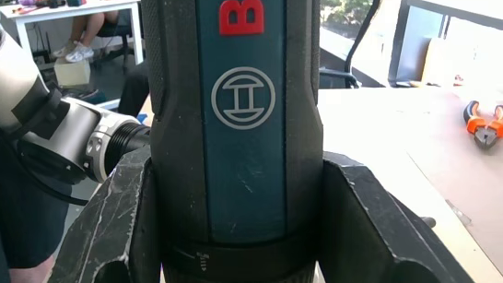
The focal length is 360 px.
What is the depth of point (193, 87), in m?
0.067
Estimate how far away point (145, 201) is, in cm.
6.8
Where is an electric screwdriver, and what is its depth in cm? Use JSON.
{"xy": [230, 81], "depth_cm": 6.6}
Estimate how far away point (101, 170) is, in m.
0.285
